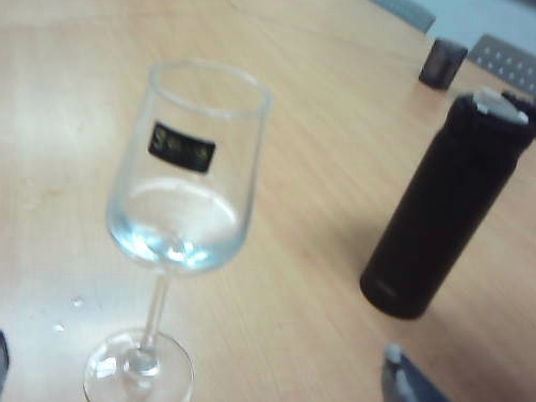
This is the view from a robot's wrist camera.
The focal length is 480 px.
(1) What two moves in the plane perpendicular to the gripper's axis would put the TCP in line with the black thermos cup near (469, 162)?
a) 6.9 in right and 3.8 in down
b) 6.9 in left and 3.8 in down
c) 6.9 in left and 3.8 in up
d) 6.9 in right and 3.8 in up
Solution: a) 6.9 in right and 3.8 in down
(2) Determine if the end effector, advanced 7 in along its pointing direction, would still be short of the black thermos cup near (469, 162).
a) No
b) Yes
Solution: b) Yes
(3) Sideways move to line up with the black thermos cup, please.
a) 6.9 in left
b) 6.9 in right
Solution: b) 6.9 in right
